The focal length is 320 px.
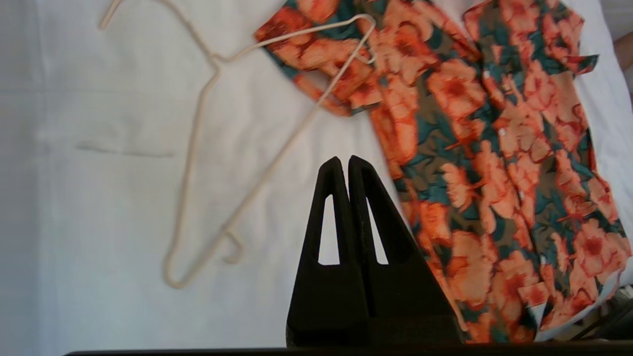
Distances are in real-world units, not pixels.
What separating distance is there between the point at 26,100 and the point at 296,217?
9.72 inches

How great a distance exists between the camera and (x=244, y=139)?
1.098 ft

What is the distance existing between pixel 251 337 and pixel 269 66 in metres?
0.284

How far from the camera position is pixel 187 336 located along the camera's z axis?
26.8 centimetres

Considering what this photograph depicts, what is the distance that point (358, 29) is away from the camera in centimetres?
42.5

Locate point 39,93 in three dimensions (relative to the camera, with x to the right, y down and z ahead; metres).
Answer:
(-0.220, -0.071, 0.255)

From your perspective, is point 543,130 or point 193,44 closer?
point 193,44

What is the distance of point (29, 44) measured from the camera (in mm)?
258

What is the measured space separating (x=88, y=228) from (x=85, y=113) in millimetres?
97

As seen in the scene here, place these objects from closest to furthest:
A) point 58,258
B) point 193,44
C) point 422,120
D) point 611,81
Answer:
point 58,258
point 193,44
point 422,120
point 611,81

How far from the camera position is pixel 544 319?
0.482m

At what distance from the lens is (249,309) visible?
29.9 cm

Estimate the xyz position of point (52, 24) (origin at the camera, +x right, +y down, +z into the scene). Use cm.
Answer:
(-22.0, -13.2, 26.6)

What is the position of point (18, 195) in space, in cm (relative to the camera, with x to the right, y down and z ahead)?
(-21.9, 0.9, 23.6)

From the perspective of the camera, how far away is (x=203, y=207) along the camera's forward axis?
0.993ft

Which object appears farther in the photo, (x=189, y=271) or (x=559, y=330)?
(x=559, y=330)

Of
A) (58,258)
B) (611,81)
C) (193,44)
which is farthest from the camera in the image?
(611,81)

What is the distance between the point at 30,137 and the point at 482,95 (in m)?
0.554

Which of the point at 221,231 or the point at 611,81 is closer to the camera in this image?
the point at 221,231

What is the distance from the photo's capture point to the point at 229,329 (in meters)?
0.286

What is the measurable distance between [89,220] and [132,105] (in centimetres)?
10.6

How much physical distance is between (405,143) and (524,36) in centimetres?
37.2

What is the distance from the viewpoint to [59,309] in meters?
0.227
